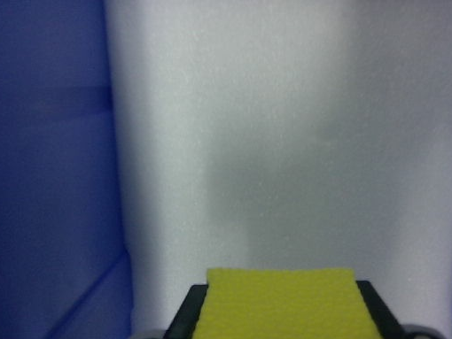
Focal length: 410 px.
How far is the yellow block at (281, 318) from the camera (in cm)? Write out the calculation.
True span: about 5.3 cm
Opposite edges: (198, 318), (371, 318)
Span in pixels = 371 - 198 = 173 px
Depth = focal length * true span / span in pixels = 410 * 5.3 / 173 = 12.6 cm
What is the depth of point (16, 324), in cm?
13.1
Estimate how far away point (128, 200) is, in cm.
23.1
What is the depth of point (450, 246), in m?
0.235
